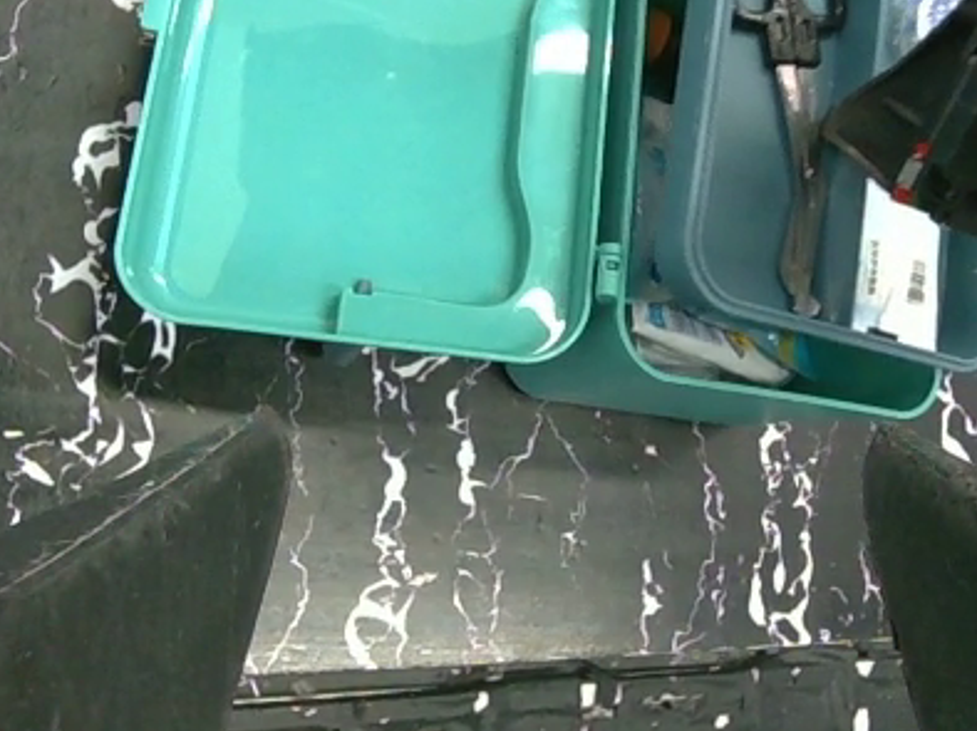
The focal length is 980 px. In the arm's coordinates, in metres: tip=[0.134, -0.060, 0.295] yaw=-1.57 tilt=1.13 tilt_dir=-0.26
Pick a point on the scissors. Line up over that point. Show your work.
Scissors: at (794, 28)
Where the gripper would land: (245, 467)
Offset right in the picture ≈ 0.166 m
Offset up in the picture ≈ 0.168 m
Picture right, in the arm's axes = (cos(yaw), sin(yaw)) = (cos(-1.57), sin(-1.57)) = (0.001, -1.000)
Picture up, in the arm's axes = (-sin(yaw), cos(yaw)) = (1.000, 0.001)
Move = offset right · picture right + offset up · picture up = 0.166 · (0.001, -1.000) + 0.168 · (1.000, 0.001) = (0.168, -0.166) m
Goal = tip + move = (0.134, -0.060) + (0.168, -0.166) = (0.302, -0.226) m
Length of the move = √(0.168² + (-0.166)²) = 0.236 m
Lined up before the move (within 0.02 m)? 0.236 ≥ 0.02, so no
